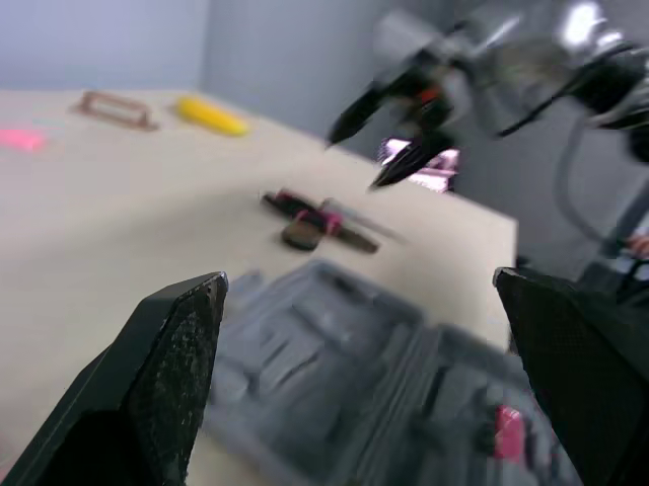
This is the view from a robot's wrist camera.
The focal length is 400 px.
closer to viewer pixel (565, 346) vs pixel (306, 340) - Pixel (565, 346)
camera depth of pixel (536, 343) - 8.5 centimeters
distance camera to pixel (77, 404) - 5.6 centimeters
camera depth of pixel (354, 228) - 49.4 centimeters
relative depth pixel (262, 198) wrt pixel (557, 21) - 16.9 centimeters
